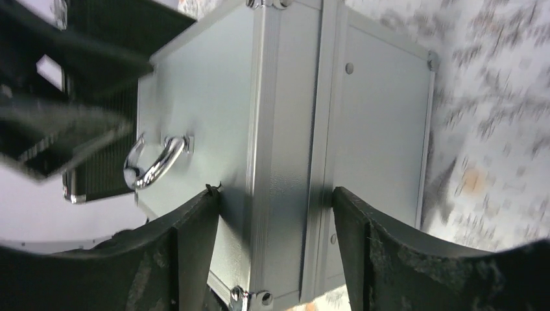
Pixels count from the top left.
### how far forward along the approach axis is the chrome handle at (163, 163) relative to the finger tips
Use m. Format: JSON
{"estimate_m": 0.030}

